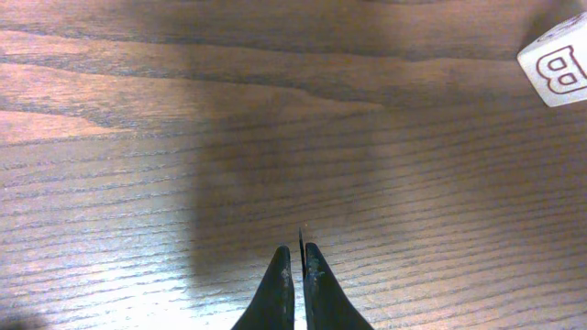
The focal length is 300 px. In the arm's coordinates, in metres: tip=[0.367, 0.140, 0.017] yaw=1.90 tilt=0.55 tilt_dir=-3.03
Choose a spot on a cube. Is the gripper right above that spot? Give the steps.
Cube: at (553, 58)
Spot straight below the gripper: (282, 256)
Offset right in the picture ≈ 0.112 m
Offset up in the picture ≈ 0.082 m
Picture right, in the arm's axes = (cos(yaw), sin(yaw)) = (cos(1.90), sin(1.90)) = (-0.323, 0.946)
Picture up, in the arm's axes = (-sin(yaw), cos(yaw)) = (-0.946, -0.323)
Move = offset right × picture right + offset up × picture up = 0.112 × (-0.323, 0.946) + 0.082 × (-0.946, -0.323) = (-0.114, 0.079) m
New position = tip + move = (0.367, 0.140) + (-0.114, 0.079) = (0.253, 0.219) m
Distance to move = √((-0.114)² + 0.079²) = 0.139 m
Lined up (within 0.02 m)? 0.139 ≥ 0.02, so no
